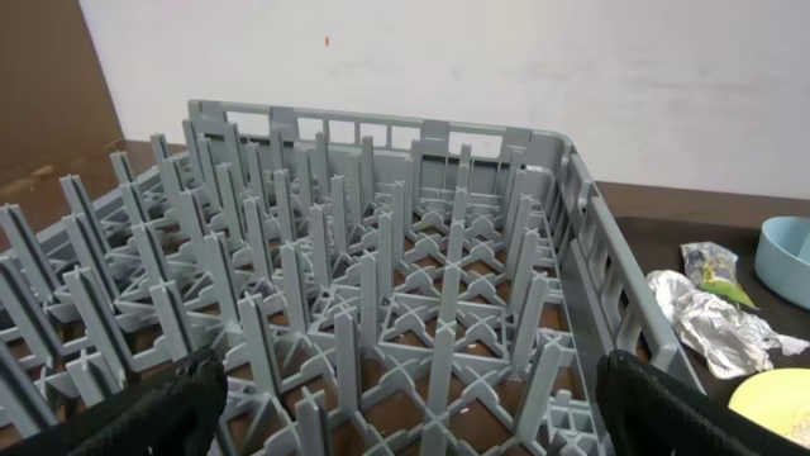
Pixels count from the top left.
> How far is the light blue bowl at (780,255) laterally from where the fingertips are in cm?
33.9 centimeters to the right.
> How far in front of the end effector tip, along its axis, is the light blue bowl at (780,255) in cm?
25.3 centimeters.
